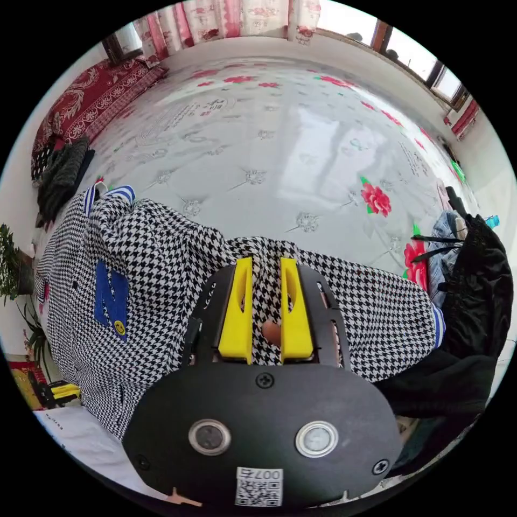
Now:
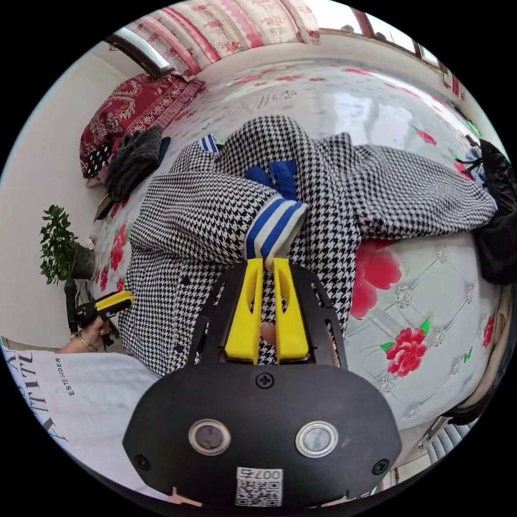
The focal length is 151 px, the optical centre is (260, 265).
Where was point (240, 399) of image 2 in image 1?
on the gripper
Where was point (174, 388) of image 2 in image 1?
on the gripper
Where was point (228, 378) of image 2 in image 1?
on the gripper
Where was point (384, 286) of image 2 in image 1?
hidden
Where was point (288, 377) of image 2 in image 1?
on the gripper
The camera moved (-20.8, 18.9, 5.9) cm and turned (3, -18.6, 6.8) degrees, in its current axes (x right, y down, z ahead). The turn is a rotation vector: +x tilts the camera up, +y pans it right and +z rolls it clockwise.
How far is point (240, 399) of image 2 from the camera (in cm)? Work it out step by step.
Same point in image 1: it moves with the camera, so can't triangulate
Depth by eye ≈ 3.9 cm
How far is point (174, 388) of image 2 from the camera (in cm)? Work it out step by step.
Same point in image 1: it moves with the camera, so can't triangulate
Depth by eye ≈ 3.9 cm
